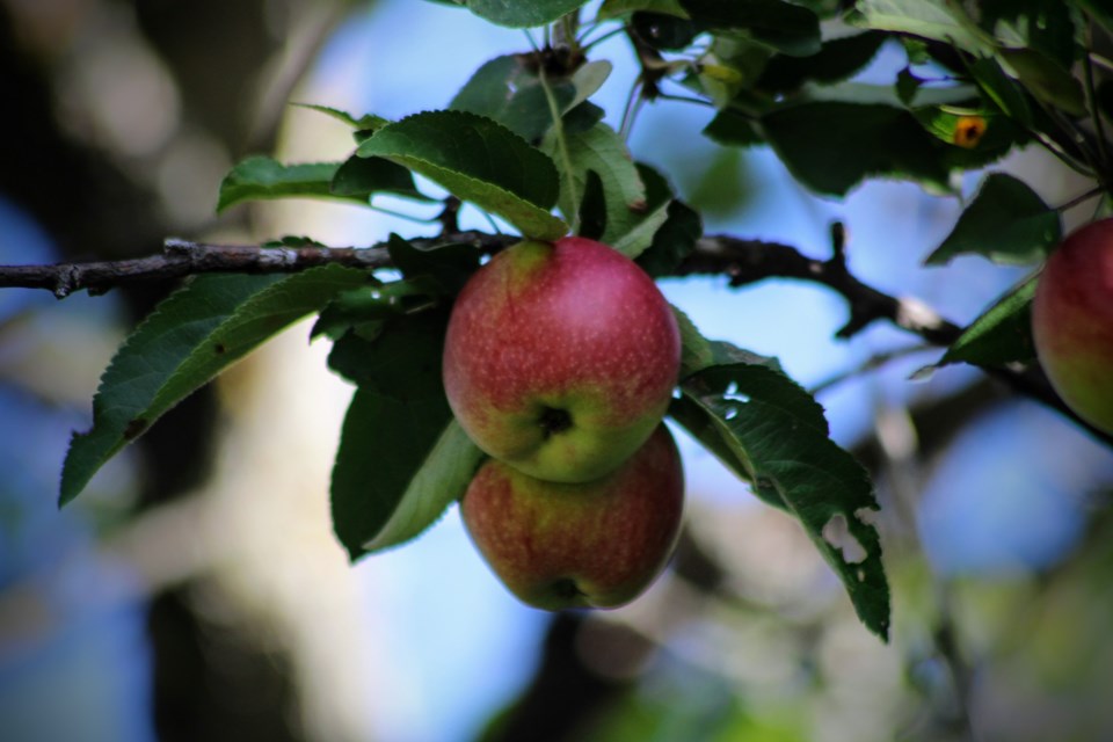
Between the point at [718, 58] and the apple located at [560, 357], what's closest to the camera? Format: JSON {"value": "apple located at [560, 357]"}
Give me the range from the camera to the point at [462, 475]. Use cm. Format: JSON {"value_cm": 53.2}
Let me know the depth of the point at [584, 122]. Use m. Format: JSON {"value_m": 0.508}
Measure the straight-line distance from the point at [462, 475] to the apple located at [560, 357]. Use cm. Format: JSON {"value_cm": 7.5}
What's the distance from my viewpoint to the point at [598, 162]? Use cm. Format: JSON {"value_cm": 50.6}
